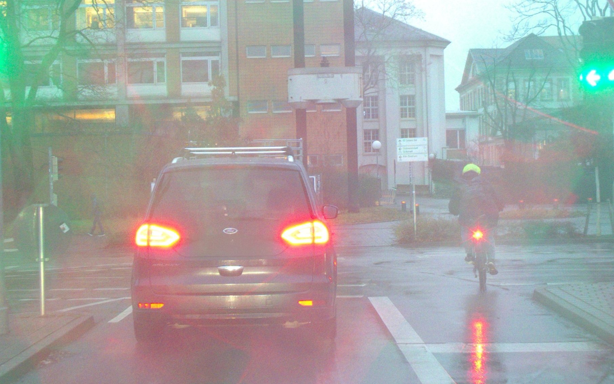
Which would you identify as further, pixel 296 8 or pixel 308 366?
pixel 296 8

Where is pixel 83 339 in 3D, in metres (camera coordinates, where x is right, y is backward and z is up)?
(-1.86, -9.60, -1.22)

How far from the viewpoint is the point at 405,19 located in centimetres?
1359

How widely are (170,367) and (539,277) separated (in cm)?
342

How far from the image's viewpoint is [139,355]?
961 centimetres

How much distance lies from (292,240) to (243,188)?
0.59m

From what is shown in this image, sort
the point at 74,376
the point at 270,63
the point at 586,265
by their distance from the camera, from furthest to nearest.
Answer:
the point at 270,63 > the point at 586,265 > the point at 74,376

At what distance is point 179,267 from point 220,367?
884mm

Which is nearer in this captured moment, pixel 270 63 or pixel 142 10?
pixel 142 10

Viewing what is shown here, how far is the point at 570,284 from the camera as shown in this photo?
1032cm

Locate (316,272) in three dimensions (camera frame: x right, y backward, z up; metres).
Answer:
(0.08, -9.60, -0.67)

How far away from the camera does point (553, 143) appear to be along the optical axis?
10.4 meters

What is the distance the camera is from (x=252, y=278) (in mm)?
9533

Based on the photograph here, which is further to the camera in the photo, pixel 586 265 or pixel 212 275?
pixel 586 265

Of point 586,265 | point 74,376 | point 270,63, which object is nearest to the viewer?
point 74,376

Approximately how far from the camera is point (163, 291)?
9.54 m

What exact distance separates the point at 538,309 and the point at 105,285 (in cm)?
390

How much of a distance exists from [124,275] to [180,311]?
56 cm

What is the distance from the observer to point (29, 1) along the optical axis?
1047 centimetres

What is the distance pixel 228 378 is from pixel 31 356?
1.85 metres

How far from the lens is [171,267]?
9564mm

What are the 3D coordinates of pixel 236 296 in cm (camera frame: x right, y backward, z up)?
(-58, -956, -85)

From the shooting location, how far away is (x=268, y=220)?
9698 millimetres
